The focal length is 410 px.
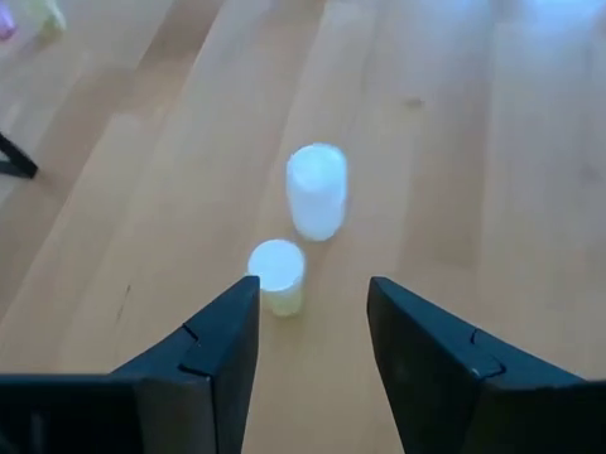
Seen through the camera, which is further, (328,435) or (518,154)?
(518,154)

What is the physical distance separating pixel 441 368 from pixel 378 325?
3.1 cm

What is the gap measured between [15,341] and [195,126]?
0.628ft

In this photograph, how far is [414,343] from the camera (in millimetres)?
77

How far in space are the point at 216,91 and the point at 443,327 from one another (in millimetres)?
298

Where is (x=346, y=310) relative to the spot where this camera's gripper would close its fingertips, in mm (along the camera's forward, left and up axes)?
(136, -23, -30)

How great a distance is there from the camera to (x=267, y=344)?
238 mm

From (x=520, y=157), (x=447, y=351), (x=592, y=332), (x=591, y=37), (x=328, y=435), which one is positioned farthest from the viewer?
(x=591, y=37)

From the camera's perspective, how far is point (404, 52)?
0.34 metres

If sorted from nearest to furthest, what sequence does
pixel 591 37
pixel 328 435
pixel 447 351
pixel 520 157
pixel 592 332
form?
pixel 447 351 < pixel 328 435 < pixel 592 332 < pixel 520 157 < pixel 591 37

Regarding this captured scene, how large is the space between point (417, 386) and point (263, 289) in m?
0.12

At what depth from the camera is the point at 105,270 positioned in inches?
10.32

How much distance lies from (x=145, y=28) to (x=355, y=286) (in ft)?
0.99

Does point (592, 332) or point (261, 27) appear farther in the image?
point (261, 27)

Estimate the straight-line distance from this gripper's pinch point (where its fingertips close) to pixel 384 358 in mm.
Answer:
24

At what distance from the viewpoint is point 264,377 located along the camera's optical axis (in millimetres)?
230

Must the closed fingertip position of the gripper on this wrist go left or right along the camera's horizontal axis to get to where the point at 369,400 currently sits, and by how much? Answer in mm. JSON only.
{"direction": "right", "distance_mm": 33}

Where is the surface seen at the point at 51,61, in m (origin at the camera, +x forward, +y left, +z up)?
(0.353, 0.228, 0.150)

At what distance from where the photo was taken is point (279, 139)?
0.30 m

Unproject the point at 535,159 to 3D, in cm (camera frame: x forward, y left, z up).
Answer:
(28.8, -15.8, 4.6)

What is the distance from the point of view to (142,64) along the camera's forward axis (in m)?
0.34

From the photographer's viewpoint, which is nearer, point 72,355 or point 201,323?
point 201,323

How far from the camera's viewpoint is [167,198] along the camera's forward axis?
285mm

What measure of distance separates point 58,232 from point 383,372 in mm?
263

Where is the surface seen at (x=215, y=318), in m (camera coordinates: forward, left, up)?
(0.081, 0.018, -0.018)

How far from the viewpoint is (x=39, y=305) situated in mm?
252

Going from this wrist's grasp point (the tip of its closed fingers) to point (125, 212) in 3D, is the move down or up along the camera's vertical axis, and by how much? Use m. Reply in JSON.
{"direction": "up", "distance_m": 0.030}
